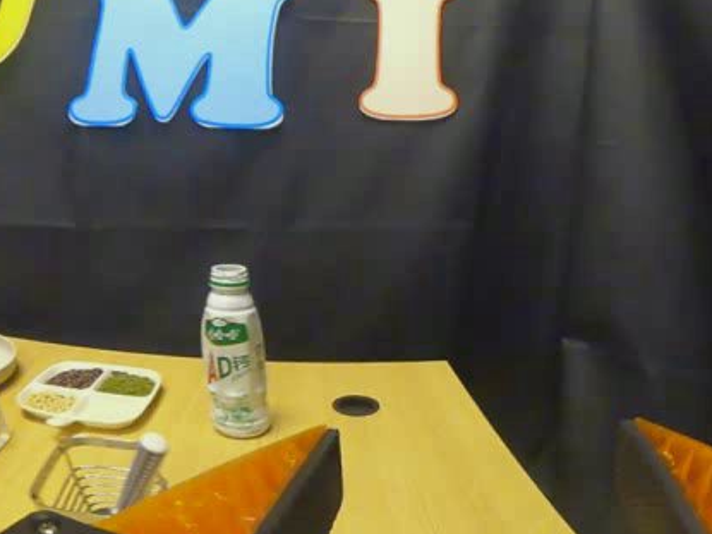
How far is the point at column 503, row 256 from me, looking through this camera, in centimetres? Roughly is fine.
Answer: 94 cm
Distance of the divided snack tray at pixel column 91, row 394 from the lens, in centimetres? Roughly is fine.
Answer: 59 cm
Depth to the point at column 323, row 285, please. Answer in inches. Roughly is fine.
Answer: 36 in
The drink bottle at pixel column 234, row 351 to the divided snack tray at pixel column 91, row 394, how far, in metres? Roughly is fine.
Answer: 0.22 m
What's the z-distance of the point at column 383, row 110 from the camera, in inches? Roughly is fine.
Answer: 35 in
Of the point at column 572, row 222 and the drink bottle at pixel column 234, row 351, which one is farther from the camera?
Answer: The point at column 572, row 222
